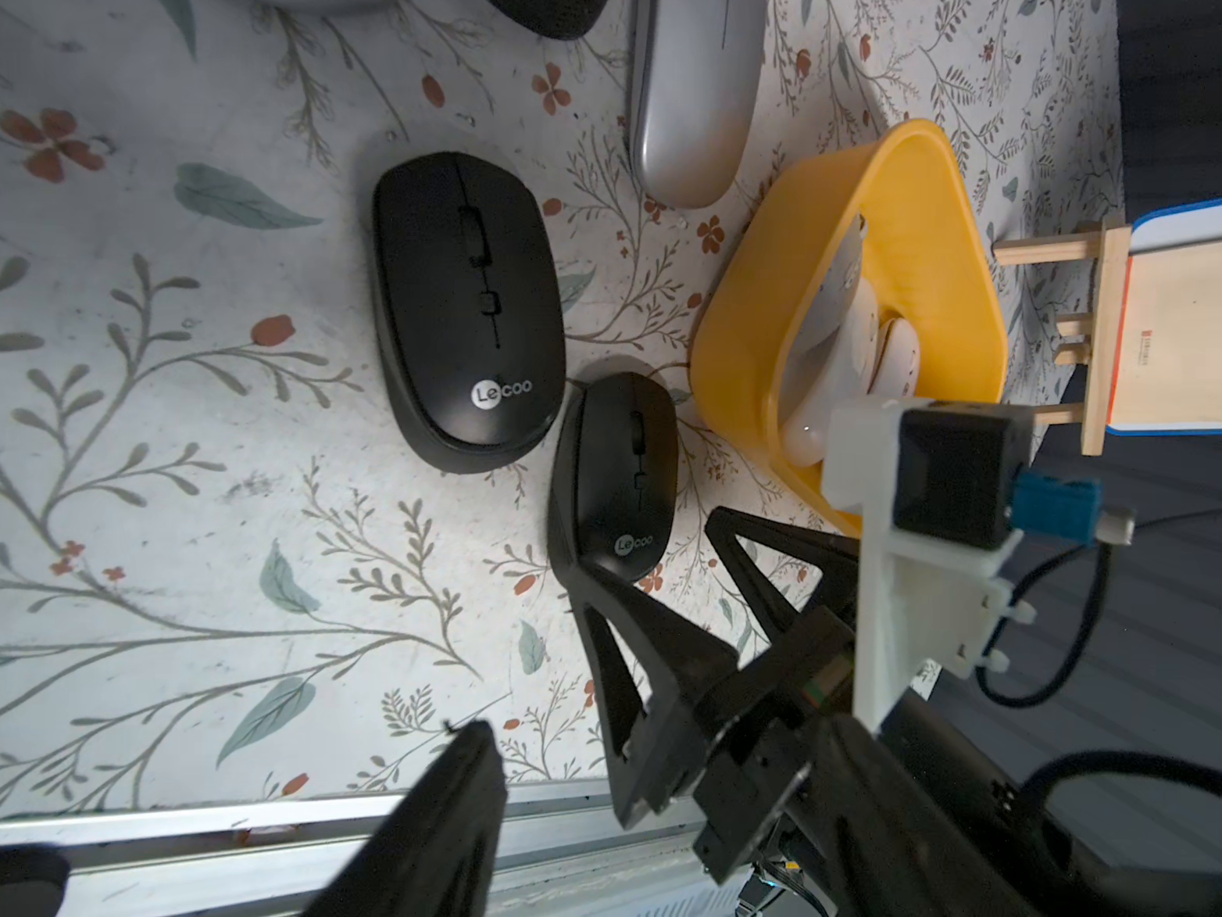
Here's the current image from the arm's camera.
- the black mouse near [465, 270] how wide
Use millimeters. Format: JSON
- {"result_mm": 56}
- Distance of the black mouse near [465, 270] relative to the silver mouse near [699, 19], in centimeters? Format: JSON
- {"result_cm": 12.0}
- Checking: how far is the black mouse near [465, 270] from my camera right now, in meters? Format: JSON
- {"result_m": 0.159}
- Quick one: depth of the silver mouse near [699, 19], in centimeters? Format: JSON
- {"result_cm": 18.6}
